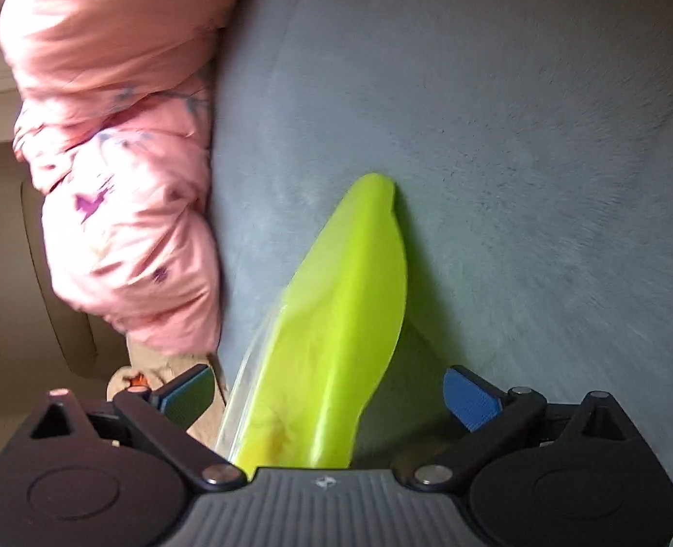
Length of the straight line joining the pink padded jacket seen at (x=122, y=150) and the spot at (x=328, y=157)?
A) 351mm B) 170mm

A

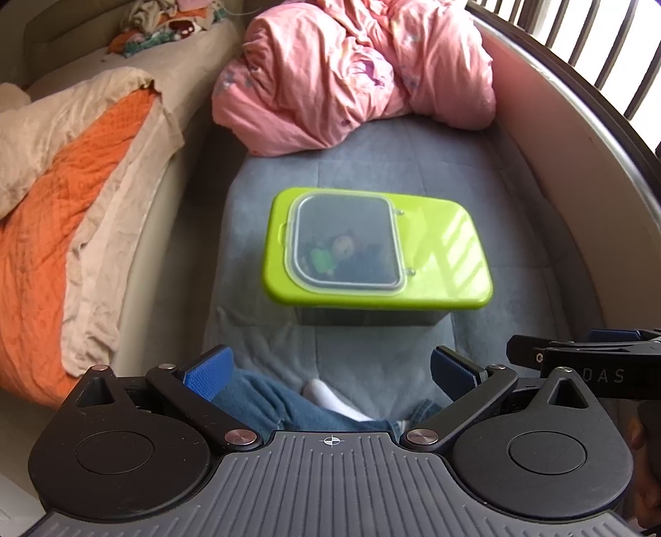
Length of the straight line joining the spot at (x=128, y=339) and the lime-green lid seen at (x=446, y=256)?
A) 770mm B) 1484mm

A

